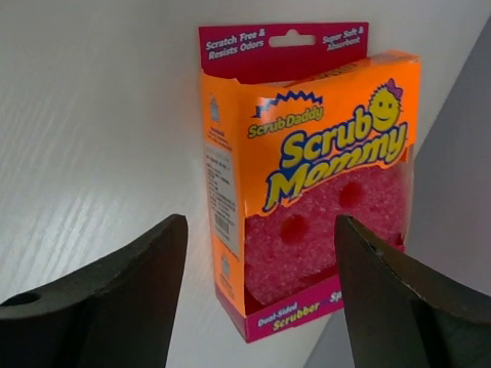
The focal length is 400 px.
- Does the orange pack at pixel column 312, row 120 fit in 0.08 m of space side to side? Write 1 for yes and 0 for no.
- 0
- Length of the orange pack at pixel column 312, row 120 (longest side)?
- approximately 0.155 m
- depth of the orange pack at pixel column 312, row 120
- approximately 0.170 m
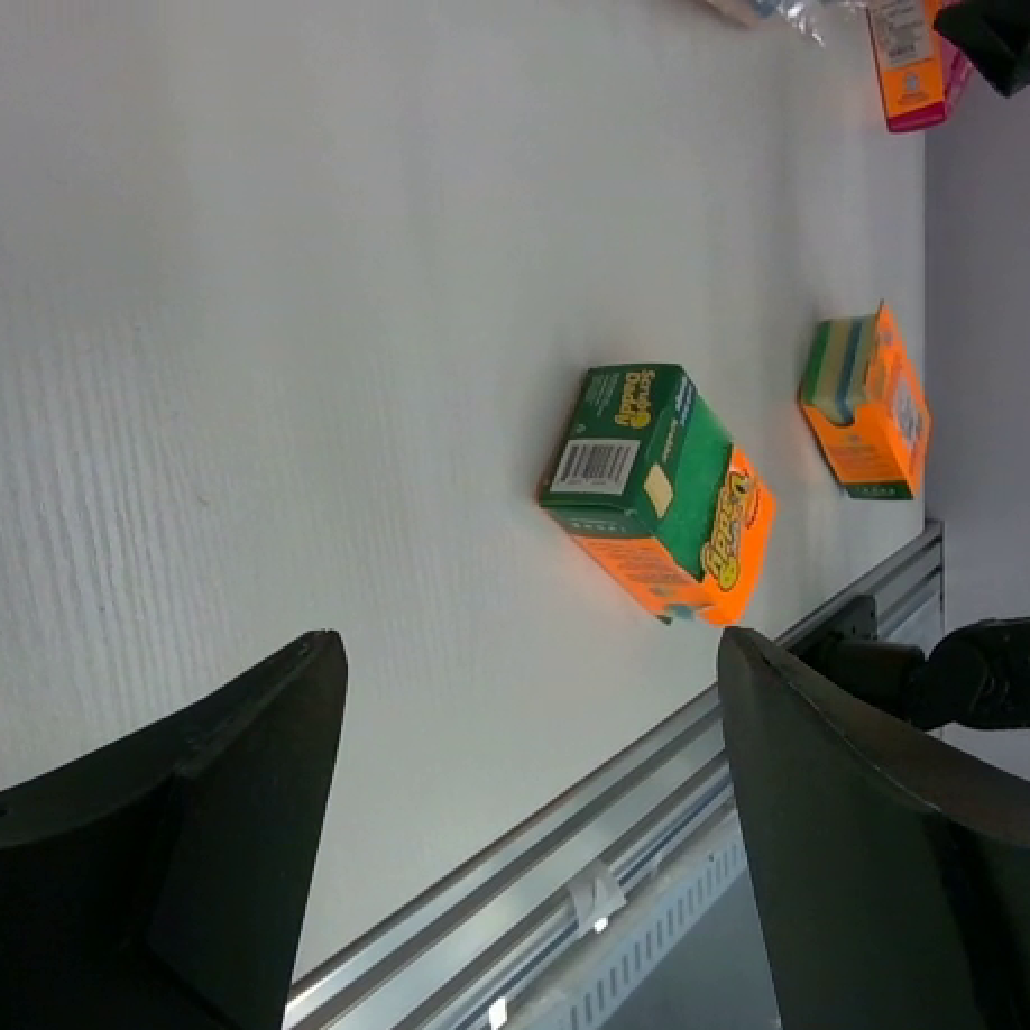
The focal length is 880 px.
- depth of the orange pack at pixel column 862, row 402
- approximately 0.536 m
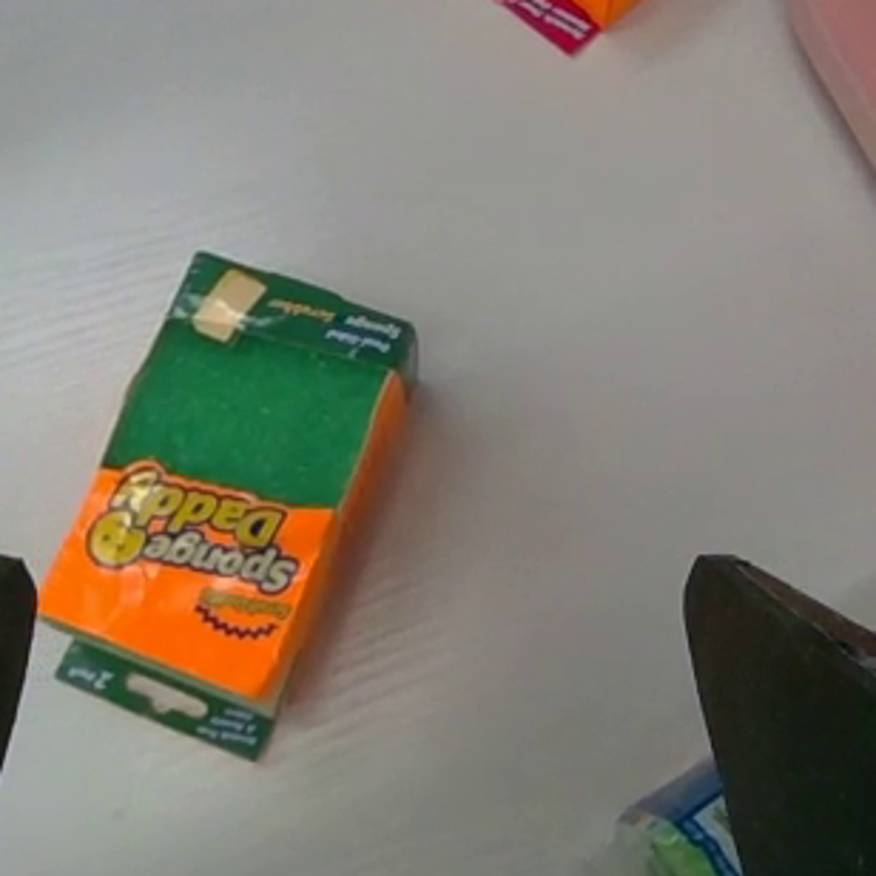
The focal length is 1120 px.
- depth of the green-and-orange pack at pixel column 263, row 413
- approximately 0.315 m
